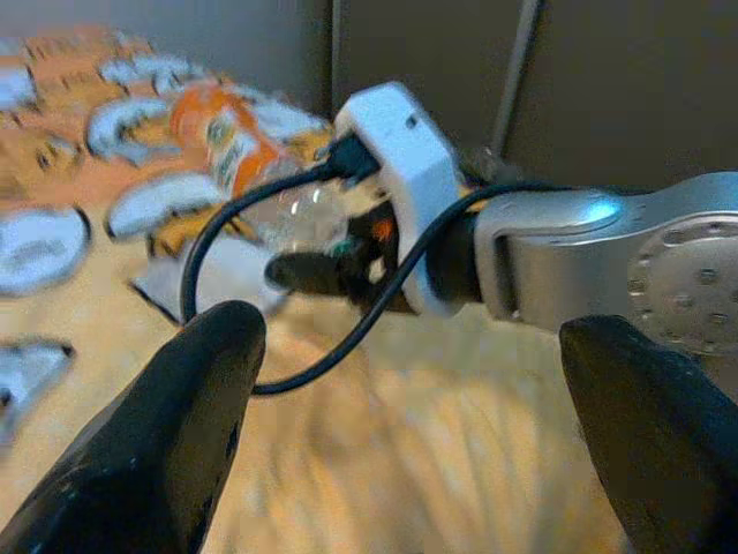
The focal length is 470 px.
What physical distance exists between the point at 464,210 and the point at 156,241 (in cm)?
28.5

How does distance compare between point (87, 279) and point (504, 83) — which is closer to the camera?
point (87, 279)

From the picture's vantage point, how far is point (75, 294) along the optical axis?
33.5 cm

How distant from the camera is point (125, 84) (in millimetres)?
715

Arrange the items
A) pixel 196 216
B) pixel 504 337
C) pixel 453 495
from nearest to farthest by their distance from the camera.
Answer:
1. pixel 453 495
2. pixel 504 337
3. pixel 196 216

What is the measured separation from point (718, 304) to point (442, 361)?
184 mm

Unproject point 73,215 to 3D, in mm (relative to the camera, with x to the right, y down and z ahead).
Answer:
(-270, -56, 420)

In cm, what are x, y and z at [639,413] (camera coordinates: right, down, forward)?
(4.1, 2.1, 7.3)

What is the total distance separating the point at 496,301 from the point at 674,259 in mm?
70

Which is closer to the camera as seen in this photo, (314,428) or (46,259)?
(314,428)

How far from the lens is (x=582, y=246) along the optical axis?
6.70 inches

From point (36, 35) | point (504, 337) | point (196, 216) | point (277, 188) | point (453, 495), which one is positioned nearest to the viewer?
point (277, 188)

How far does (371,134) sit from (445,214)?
0.151 ft

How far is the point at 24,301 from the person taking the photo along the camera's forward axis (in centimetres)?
32.8

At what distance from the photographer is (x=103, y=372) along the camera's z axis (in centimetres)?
28.4

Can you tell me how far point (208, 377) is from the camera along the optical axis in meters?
0.072

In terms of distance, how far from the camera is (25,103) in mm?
640

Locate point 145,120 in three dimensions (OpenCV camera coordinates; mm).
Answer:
(-294, -202, 604)

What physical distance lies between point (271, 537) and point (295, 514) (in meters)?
0.015

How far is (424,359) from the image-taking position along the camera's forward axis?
316mm

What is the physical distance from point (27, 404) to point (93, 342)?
5.0cm

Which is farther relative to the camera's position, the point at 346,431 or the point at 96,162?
the point at 96,162

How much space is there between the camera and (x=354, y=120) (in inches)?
7.75
